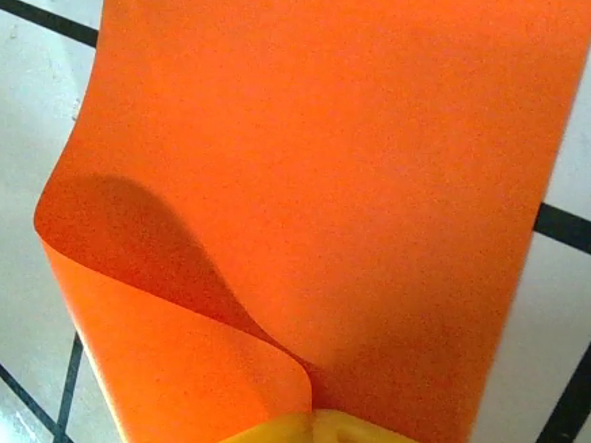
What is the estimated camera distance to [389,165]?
0.274 ft

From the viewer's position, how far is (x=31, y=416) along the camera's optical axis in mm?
148

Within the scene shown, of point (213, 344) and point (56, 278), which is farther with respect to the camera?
point (56, 278)

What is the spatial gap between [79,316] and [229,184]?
0.057 metres

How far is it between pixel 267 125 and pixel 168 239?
3.3 centimetres

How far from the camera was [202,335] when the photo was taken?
0.347 feet

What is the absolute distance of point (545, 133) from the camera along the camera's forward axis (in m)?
0.071

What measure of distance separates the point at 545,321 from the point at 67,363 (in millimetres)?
116

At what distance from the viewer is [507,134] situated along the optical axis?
0.074 m

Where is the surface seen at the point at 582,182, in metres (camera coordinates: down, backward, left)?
(-0.005, -0.069, -0.037)

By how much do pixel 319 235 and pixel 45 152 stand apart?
0.084 meters

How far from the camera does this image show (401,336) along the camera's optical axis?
0.084 meters

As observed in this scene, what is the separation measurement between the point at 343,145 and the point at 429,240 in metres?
0.021

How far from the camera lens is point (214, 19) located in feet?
0.336

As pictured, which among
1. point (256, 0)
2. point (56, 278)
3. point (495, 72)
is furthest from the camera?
point (56, 278)

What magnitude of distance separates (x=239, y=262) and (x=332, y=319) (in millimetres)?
22

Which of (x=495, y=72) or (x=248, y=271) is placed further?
(x=248, y=271)

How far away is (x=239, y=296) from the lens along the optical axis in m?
0.101

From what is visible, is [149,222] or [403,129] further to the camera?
[149,222]

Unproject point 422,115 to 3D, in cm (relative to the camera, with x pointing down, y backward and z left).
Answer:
(-1.6, -8.0, -1.9)

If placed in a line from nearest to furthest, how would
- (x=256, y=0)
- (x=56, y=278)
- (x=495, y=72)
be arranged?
1. (x=495, y=72)
2. (x=256, y=0)
3. (x=56, y=278)

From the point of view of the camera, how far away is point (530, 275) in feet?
0.238

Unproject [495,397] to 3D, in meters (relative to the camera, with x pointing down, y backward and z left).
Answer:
(0.025, -0.076, -0.029)
